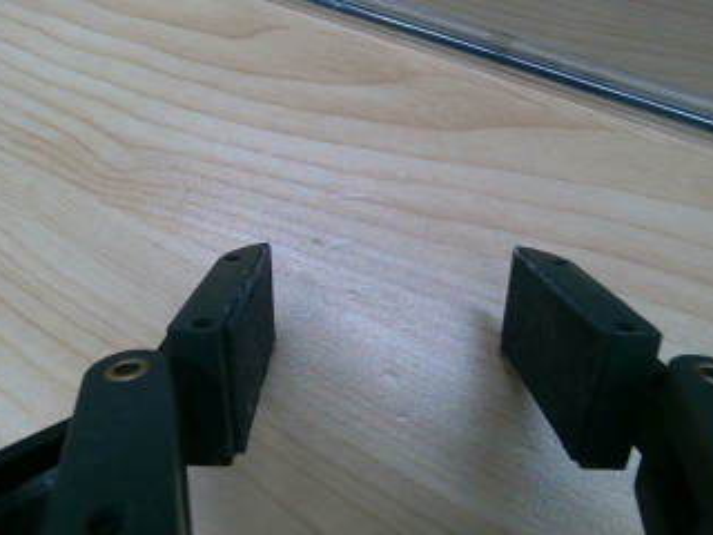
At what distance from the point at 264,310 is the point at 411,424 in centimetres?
3.8

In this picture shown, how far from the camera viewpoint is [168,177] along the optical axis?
0.423ft

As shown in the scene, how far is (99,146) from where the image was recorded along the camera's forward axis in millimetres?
134

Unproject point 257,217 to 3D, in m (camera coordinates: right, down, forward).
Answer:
(-0.025, -0.013, 0.123)

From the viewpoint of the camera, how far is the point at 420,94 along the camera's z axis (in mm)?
146

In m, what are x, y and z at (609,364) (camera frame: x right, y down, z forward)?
(0.033, 0.013, 0.064)

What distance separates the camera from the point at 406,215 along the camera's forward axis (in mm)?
124

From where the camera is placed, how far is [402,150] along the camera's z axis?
13.5 centimetres

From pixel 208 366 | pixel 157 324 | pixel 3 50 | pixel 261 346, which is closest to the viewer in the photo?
pixel 208 366

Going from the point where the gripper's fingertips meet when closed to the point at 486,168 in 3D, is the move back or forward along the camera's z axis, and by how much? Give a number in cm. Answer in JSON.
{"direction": "forward", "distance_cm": 2.0}

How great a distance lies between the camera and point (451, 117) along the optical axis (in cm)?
14.1

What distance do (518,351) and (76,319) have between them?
96 millimetres

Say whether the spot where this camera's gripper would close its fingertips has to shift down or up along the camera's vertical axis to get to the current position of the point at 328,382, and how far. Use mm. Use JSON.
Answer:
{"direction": "down", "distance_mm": 18}

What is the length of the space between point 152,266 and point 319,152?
0.175 ft

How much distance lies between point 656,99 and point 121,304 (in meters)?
0.160

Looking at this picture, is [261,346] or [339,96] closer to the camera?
[261,346]

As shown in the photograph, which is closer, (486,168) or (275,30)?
(486,168)

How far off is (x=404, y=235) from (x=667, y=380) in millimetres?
69

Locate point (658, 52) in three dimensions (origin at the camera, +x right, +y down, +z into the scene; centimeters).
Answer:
(9.8, -7.0, 15.7)

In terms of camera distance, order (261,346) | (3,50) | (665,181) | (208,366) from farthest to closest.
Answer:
(3,50), (665,181), (261,346), (208,366)

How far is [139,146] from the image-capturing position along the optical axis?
0.440 ft

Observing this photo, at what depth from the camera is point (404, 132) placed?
13.8 centimetres

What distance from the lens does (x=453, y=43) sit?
0.158 meters

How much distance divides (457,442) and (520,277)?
0.036 meters

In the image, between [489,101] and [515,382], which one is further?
[489,101]

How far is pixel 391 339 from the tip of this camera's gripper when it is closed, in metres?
0.011

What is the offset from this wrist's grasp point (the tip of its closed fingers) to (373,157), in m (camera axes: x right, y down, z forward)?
(-0.003, -0.037, 0.021)
